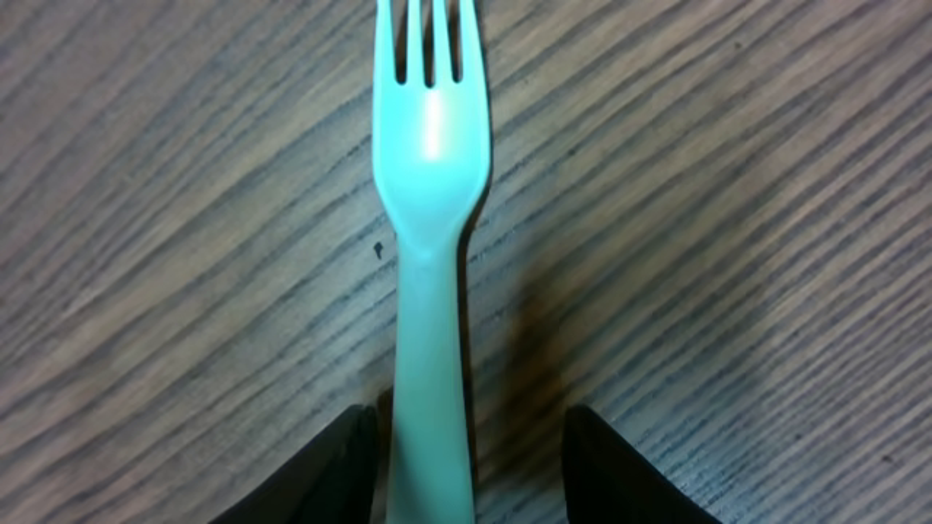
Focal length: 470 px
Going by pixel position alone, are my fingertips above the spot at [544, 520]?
Yes.
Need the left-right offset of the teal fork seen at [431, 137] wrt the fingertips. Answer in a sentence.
It comes to 0.7 cm left.
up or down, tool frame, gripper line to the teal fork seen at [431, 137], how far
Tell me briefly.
Approximately 5.3 cm up.
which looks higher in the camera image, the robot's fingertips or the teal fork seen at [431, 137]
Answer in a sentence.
The teal fork seen at [431, 137] is higher in the camera image.
